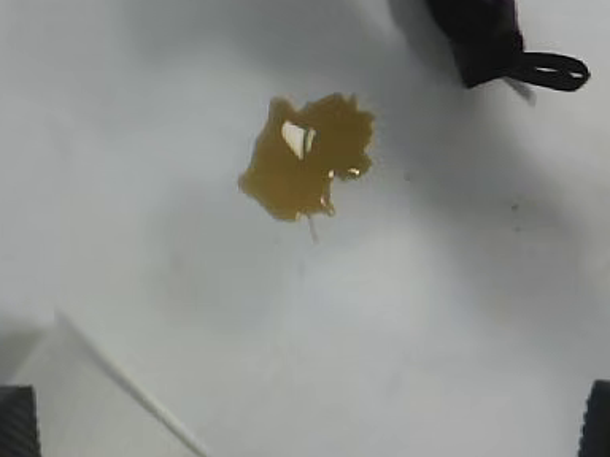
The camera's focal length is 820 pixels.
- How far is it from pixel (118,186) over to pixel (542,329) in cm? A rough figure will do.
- 22 centimeters
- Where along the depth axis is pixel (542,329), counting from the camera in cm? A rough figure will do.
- 41 centimeters
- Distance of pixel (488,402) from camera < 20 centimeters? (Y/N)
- N
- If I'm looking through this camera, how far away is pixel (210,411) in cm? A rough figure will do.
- 33 centimeters
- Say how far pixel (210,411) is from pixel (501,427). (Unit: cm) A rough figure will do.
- 15 centimeters
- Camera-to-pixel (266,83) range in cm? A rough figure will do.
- 35 centimeters
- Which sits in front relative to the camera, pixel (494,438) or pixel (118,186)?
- pixel (118,186)
